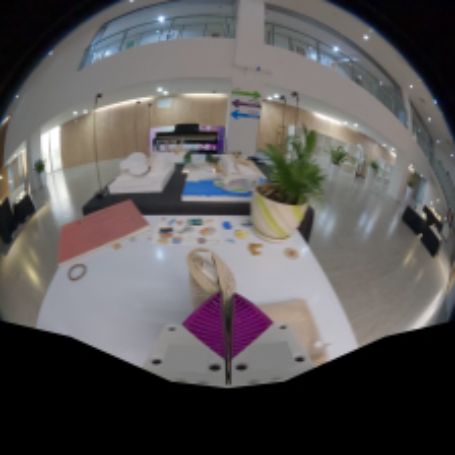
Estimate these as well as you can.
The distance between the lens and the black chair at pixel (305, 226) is eighty-six centimetres.
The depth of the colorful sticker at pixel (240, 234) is fifty-eight centimetres.
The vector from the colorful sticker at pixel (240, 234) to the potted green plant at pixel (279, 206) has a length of seventeen centimetres.
